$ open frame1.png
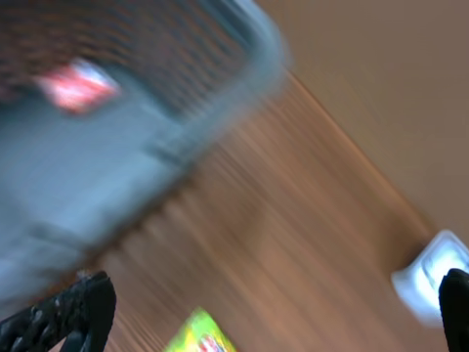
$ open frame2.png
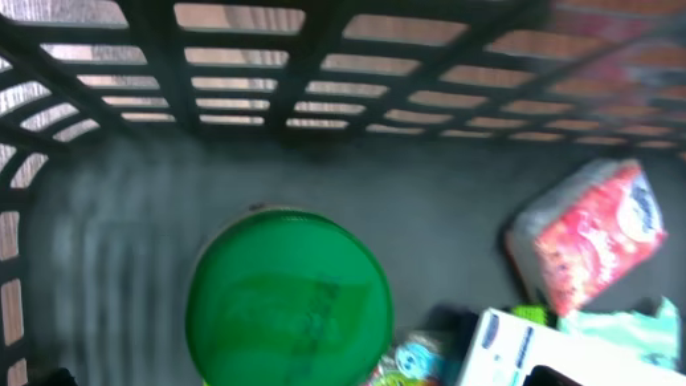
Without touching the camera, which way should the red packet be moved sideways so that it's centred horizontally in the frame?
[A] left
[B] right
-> [A]
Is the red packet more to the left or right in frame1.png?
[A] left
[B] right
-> [A]
